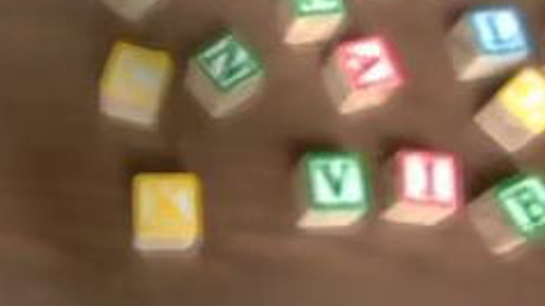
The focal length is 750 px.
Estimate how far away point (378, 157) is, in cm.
41.4
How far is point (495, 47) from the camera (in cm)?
41.4
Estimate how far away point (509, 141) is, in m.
0.416
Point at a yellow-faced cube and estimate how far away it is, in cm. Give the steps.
Location: (164, 208)
Edge pixels: (132, 215), (201, 215)
Span in the image = 201 − 132 = 69 px
Physical span ≈ 3.3 cm
Depth = focal length × physical span ÷ span in the image = 750 × 3.3 ÷ 69 = 35.9 cm
